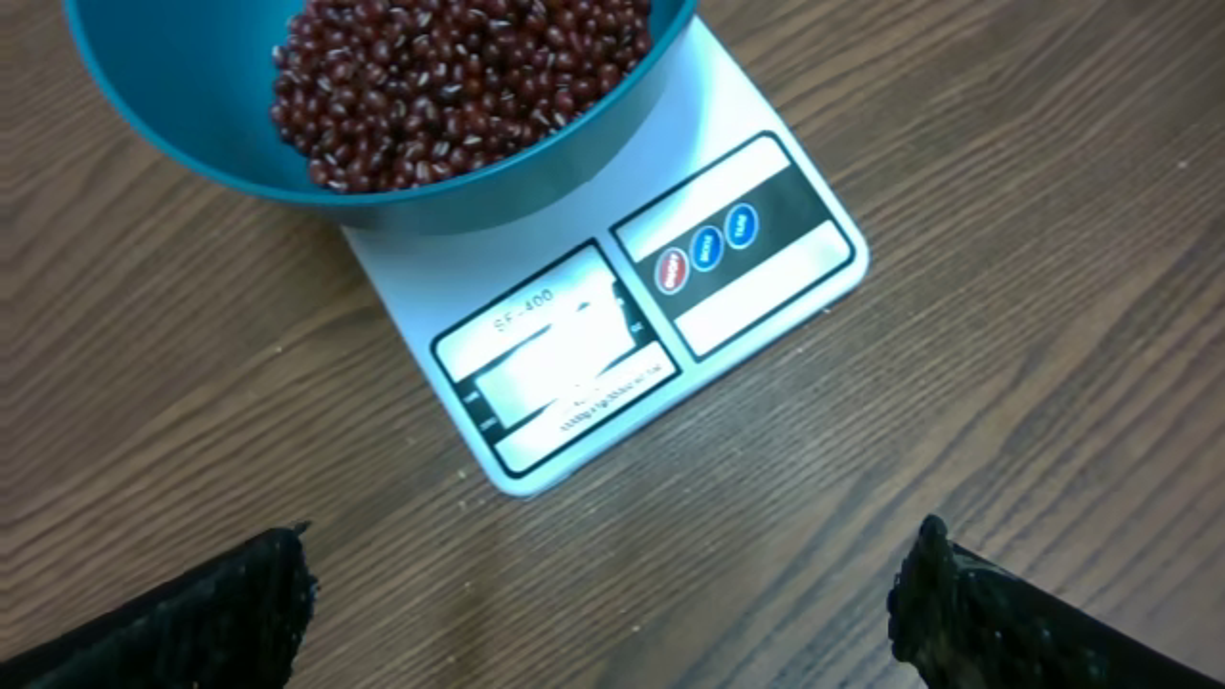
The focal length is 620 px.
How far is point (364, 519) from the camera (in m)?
0.221
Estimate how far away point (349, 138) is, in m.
0.199
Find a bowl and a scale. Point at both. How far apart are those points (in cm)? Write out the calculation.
Bowl: pixel (177, 54), depth ≈ 17.6 cm
Scale: pixel (577, 312), depth ≈ 21.2 cm
Difference in the image plane ≈ 13.4 cm
Depth difference = 21.2 - 17.6 = 3.6 cm
Straight-line distance = sqrt(difference in the image plane^2 + depth difference^2) = sqrt(13.4^2 + 3.6^2) = 13.9 cm
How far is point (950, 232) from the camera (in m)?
0.227
